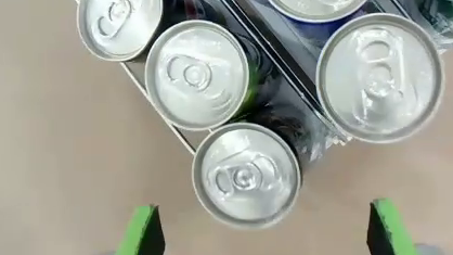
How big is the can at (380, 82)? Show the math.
True size ≈ 5.1 cm
Opposite edges: (380, 13), (380, 142)
Apparent size = 142 - 13 = 129 px
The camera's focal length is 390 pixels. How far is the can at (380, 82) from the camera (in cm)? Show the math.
Depth = focal length · true size / apparent size = 390 · 5.1 / 129 = 15.4 cm
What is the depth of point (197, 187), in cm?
18.2
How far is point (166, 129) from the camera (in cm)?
31.9
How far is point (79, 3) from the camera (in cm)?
18.4
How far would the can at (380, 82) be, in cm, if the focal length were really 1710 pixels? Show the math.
Depth = focal length · true size / apparent size = 1710 · 5.1 / 129 = 67.6 cm
